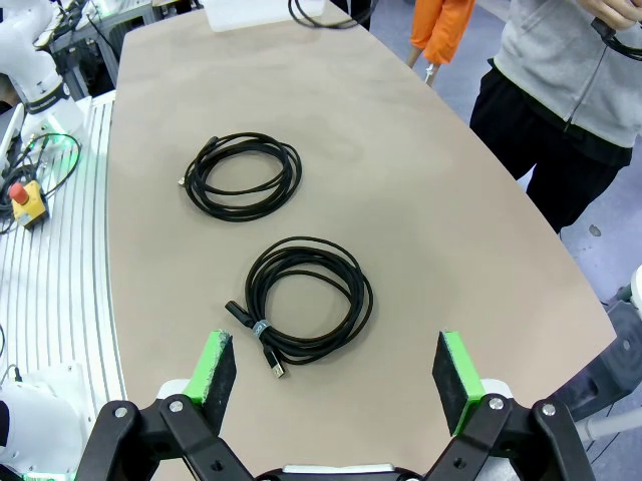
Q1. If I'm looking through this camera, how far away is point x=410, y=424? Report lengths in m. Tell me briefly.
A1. In camera coordinates, point x=410, y=424 has a depth of 0.331 meters.

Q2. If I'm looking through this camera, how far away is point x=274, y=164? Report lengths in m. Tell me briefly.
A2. In camera coordinates, point x=274, y=164 has a depth of 0.513 meters.

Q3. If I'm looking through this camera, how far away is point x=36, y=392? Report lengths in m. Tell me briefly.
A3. In camera coordinates, point x=36, y=392 has a depth of 0.381 meters.

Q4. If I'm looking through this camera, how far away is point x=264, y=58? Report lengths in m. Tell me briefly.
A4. In camera coordinates, point x=264, y=58 has a depth of 0.685 meters.

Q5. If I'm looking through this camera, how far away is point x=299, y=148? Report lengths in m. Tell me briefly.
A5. In camera coordinates, point x=299, y=148 has a depth of 0.532 meters.

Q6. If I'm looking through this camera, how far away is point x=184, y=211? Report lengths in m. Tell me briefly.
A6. In camera coordinates, point x=184, y=211 has a depth of 0.470 meters.

